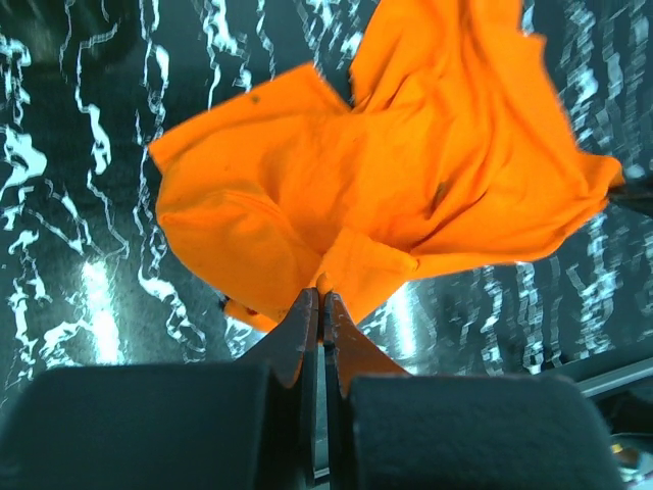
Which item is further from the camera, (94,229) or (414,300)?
(414,300)

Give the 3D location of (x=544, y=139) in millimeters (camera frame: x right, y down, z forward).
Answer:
(246, -125, 449)

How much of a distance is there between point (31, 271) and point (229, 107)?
0.205 metres

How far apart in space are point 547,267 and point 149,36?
489 millimetres

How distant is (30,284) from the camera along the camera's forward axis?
11.97 inches

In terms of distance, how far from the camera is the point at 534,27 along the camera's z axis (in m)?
0.466

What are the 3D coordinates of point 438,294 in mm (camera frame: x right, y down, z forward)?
(120, 50, 432)

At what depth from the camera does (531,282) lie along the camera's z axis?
47.7cm

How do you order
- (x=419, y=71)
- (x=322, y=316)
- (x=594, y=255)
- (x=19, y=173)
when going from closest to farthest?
1. (x=322, y=316)
2. (x=19, y=173)
3. (x=419, y=71)
4. (x=594, y=255)

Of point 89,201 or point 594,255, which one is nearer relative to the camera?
point 89,201

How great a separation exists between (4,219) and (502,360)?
19.89 inches

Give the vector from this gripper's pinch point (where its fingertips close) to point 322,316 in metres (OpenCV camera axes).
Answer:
(0.000, 0.001, -0.029)

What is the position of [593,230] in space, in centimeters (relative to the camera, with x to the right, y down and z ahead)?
(34.3, -2.4, 51.0)

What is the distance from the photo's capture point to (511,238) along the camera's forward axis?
0.421m

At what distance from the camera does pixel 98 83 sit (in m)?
0.315

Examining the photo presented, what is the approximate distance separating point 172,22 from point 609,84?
0.528 meters

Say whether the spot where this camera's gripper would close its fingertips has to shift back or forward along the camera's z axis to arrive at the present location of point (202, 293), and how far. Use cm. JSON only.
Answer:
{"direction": "forward", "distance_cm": 19.9}

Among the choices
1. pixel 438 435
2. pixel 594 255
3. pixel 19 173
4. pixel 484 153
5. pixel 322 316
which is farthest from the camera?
pixel 594 255

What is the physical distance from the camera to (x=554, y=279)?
1.606 ft

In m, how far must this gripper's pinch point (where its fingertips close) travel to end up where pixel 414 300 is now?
0.291

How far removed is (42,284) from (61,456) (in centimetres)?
34.5

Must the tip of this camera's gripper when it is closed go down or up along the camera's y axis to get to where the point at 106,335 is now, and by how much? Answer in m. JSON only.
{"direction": "down", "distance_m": 0.052}

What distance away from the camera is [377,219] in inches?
14.73

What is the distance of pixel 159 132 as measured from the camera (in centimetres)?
33.1

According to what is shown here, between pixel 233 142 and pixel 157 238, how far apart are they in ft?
0.337

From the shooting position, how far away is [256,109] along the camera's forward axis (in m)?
0.354
